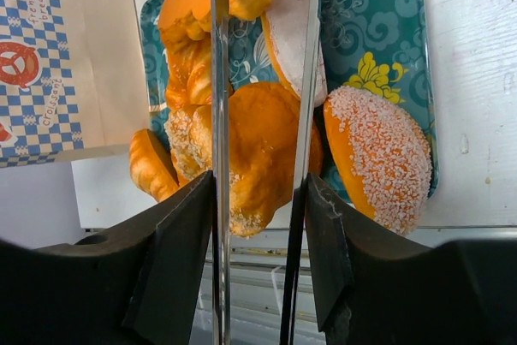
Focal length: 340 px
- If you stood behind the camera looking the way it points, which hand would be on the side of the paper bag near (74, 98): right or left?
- left
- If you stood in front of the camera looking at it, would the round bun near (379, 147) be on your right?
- no
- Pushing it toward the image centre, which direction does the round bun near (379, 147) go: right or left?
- left
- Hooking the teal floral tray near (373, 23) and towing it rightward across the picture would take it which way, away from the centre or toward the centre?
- away from the centre
